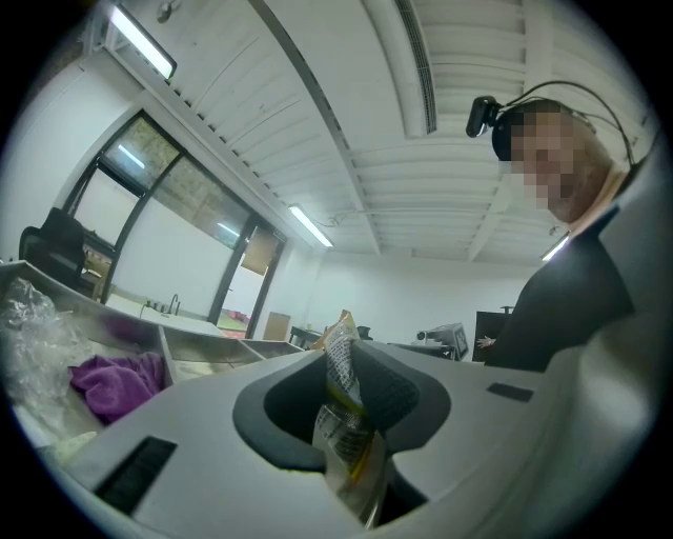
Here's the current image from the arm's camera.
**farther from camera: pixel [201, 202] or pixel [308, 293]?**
pixel [308, 293]

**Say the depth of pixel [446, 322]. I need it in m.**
2.37 meters

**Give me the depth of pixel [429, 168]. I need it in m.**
1.41 meters

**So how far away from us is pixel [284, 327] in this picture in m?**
2.92 meters

